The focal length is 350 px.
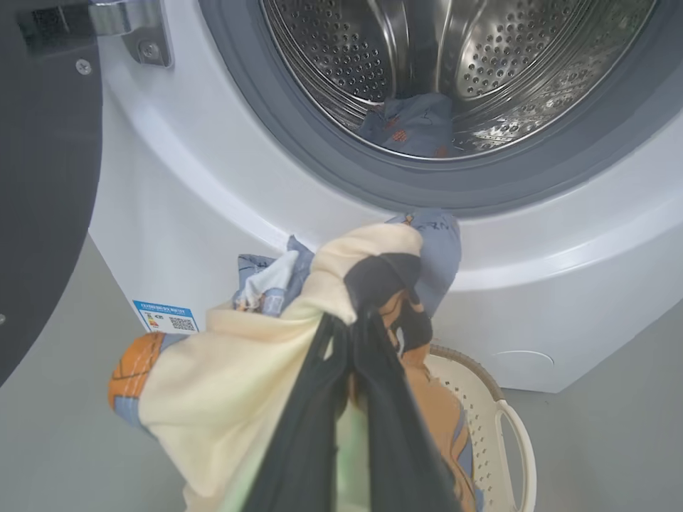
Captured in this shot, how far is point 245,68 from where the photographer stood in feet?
0.74

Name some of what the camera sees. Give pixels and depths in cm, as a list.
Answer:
- grey rubber seal (531, 173): 26.7 cm

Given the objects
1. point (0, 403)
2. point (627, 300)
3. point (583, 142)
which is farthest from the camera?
point (0, 403)

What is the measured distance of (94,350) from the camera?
19.03 inches

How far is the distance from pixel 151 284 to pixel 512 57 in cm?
59.1

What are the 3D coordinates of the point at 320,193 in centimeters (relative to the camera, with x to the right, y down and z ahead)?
(-1.8, -5.3, 29.3)

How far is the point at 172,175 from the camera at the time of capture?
0.27m

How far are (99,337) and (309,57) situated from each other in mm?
517

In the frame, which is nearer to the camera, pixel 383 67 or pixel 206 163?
pixel 206 163

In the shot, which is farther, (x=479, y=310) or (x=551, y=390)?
(x=551, y=390)

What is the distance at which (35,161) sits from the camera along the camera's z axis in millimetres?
174

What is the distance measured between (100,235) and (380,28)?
45.8 centimetres

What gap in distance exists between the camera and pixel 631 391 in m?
0.51

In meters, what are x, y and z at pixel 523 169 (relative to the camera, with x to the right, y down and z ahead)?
(0.151, -0.072, 0.278)

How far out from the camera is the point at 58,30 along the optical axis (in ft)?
0.52

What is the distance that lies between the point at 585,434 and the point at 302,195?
51.1 cm

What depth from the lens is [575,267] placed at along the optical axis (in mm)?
300

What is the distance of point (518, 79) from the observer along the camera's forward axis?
52.2 cm
